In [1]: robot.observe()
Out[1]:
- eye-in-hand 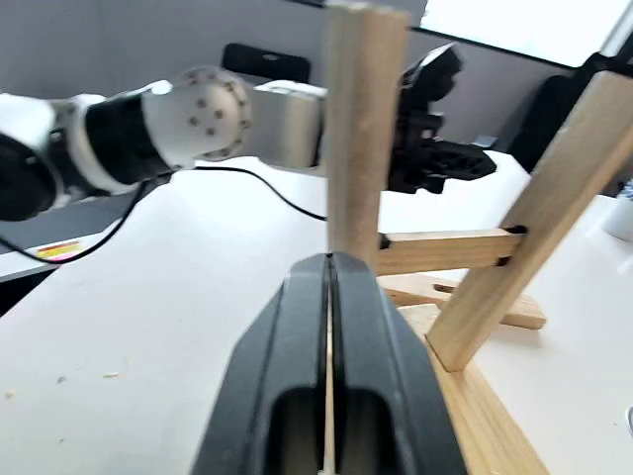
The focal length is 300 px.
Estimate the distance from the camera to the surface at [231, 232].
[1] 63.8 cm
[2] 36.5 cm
[2]
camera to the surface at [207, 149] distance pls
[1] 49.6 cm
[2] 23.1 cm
[2]
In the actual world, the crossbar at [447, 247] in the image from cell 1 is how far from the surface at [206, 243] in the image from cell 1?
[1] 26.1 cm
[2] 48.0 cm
[1]
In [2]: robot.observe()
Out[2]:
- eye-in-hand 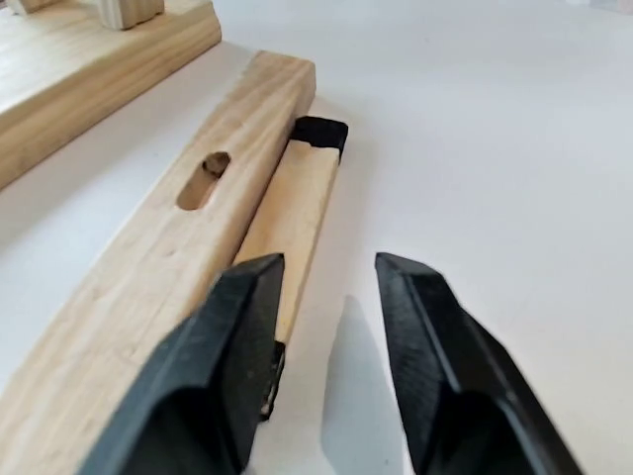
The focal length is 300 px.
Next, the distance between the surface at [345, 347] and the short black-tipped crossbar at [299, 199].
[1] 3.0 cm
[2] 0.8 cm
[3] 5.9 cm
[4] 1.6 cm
[3]
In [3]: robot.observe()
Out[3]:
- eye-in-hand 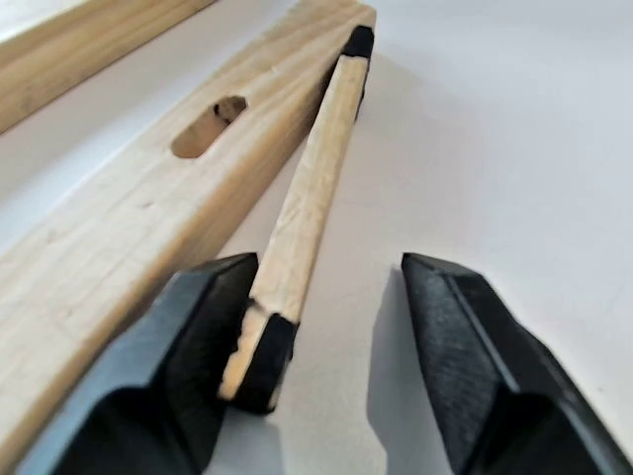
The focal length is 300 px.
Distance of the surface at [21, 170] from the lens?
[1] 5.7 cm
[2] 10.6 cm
[2]
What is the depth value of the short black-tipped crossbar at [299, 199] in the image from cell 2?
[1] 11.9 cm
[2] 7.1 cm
[1]
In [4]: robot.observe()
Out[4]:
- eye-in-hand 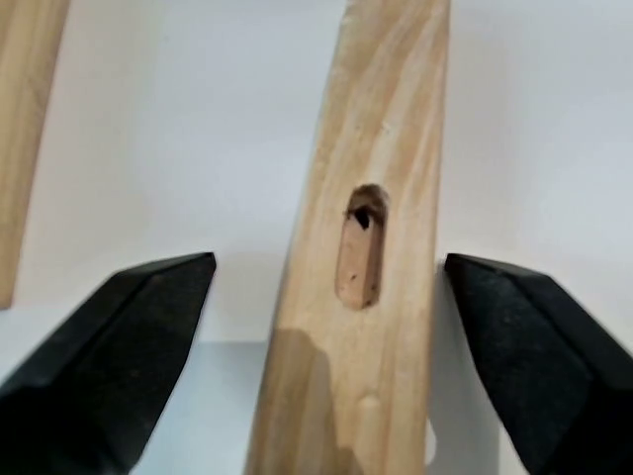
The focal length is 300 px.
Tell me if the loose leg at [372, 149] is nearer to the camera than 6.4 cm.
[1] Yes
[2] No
[2]
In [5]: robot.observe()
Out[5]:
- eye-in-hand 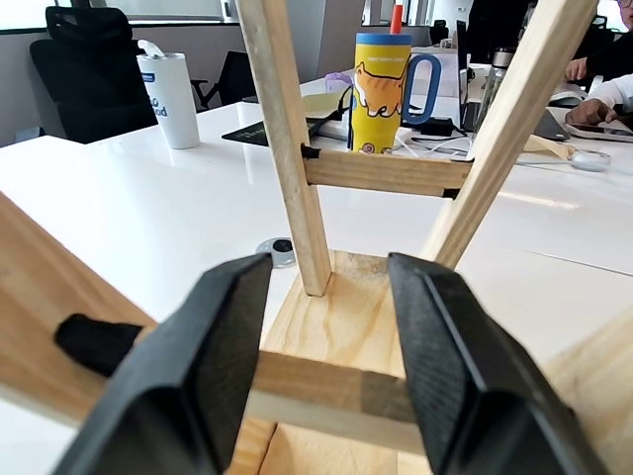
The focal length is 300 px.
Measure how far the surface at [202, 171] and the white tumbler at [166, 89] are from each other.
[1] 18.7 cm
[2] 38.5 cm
[1]
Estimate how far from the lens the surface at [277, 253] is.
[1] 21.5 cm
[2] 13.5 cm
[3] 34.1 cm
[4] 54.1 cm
[3]
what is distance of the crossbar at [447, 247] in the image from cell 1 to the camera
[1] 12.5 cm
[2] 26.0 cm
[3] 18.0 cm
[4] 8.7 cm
[3]
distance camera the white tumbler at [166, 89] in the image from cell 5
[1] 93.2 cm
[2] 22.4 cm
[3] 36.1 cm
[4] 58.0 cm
[4]
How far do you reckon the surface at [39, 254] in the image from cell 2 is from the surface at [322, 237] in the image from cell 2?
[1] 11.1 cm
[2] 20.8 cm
[1]
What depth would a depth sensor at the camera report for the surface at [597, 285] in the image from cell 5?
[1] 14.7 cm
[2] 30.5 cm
[2]
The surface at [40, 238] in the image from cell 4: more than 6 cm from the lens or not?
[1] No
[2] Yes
[2]
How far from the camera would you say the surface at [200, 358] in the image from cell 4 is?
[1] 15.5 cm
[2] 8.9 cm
[2]
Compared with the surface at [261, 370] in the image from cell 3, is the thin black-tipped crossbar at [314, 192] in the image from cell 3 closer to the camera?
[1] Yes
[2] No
[2]
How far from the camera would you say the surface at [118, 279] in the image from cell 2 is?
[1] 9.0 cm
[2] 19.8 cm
[1]
